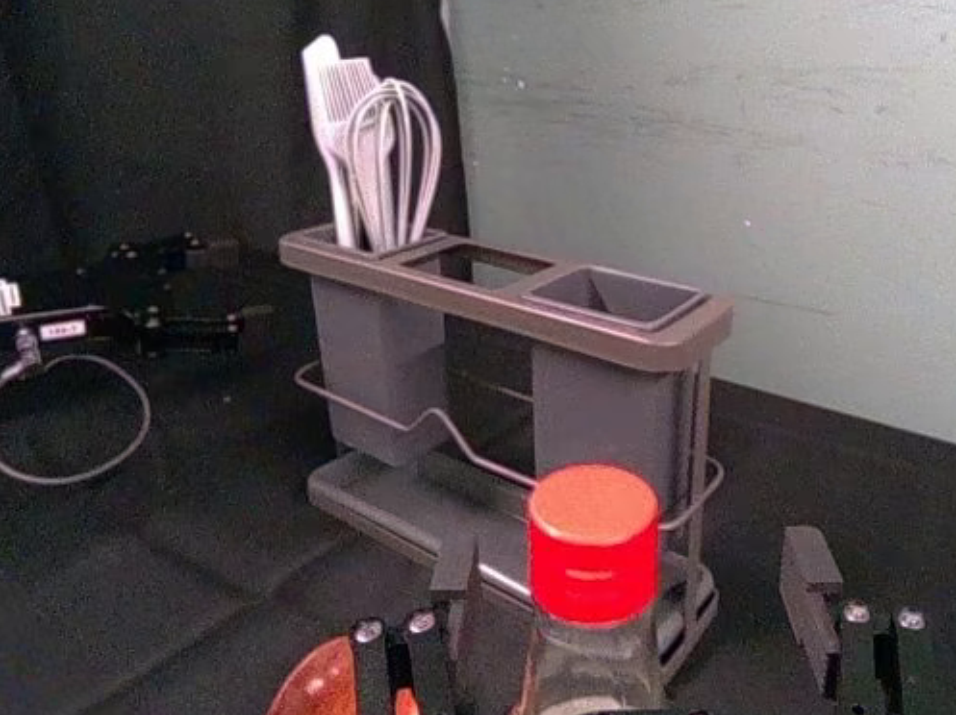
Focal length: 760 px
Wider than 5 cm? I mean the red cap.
nope

